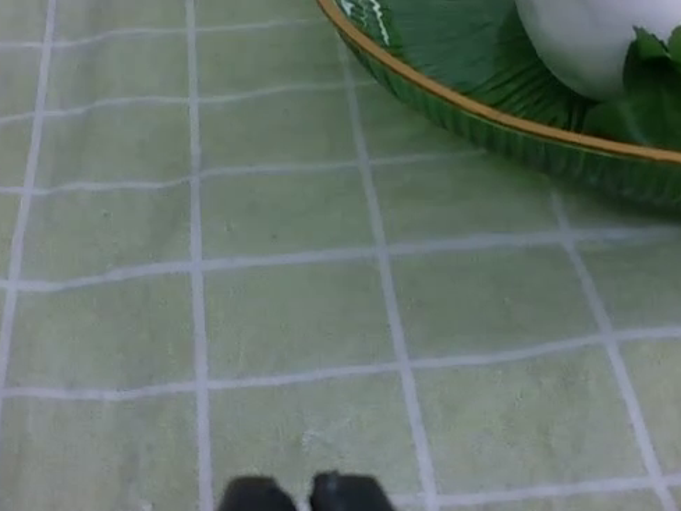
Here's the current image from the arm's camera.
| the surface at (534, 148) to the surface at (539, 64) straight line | 73 mm. |
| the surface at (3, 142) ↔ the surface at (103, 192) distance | 42 mm. |
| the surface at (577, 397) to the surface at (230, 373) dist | 80 mm. |
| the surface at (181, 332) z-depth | 306 mm. |
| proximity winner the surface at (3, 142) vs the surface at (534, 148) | The surface at (534, 148). |
